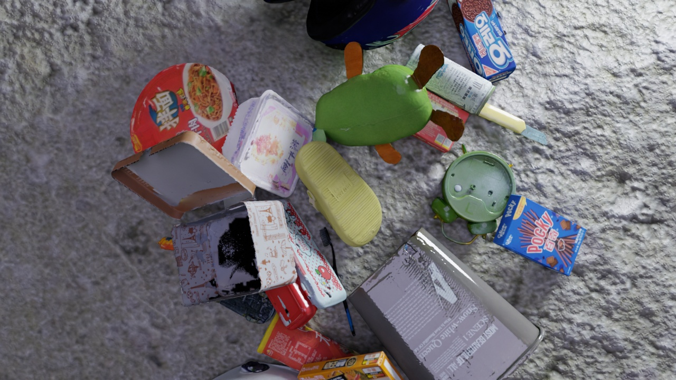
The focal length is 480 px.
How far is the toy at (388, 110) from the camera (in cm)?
76.5
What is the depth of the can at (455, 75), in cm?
80.8
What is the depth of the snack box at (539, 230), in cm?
78.6
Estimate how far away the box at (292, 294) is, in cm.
77.9
